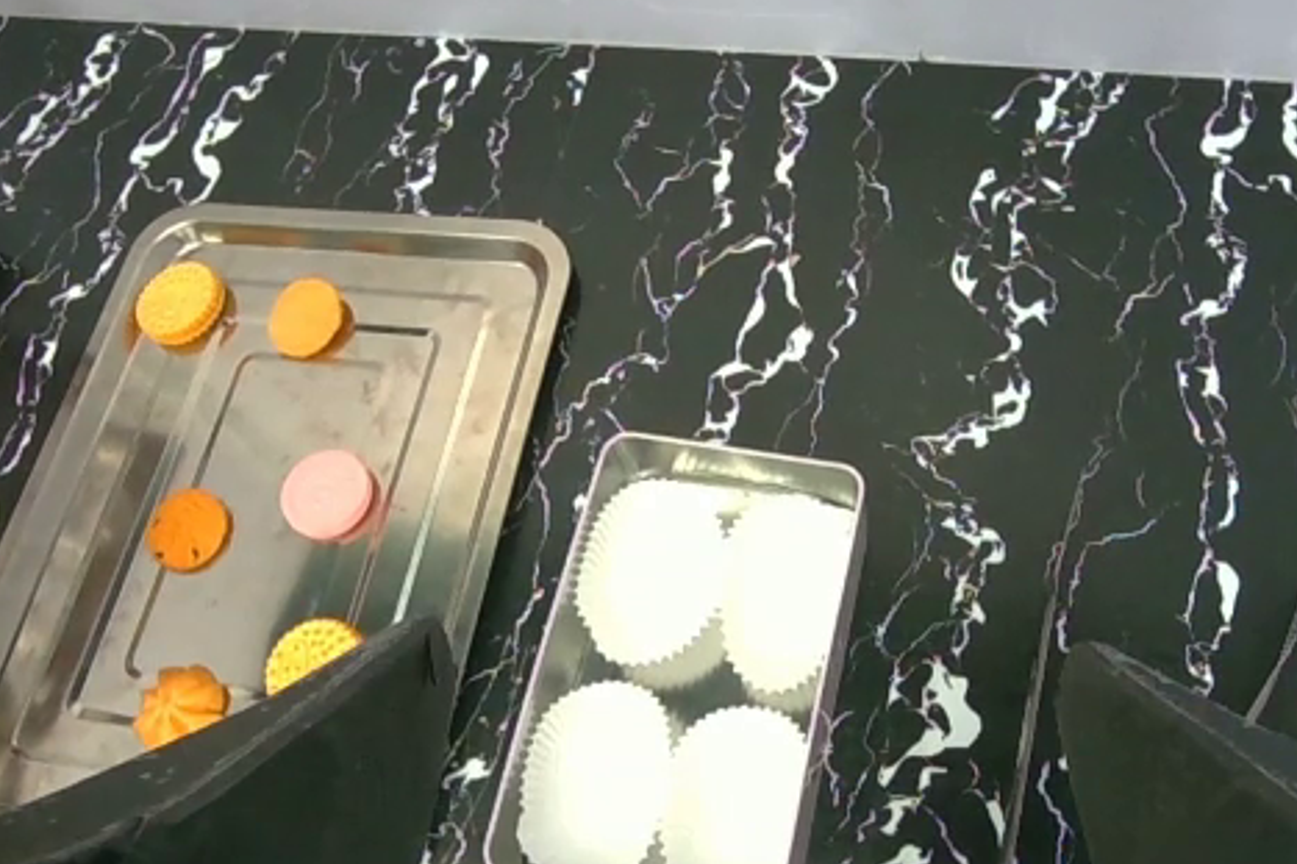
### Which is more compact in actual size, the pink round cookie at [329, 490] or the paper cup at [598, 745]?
the pink round cookie

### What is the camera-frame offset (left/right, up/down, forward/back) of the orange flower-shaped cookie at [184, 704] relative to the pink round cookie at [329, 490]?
left 51 millimeters, then down 99 millimeters, then back 40 millimeters

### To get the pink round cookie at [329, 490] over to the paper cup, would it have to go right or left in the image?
right

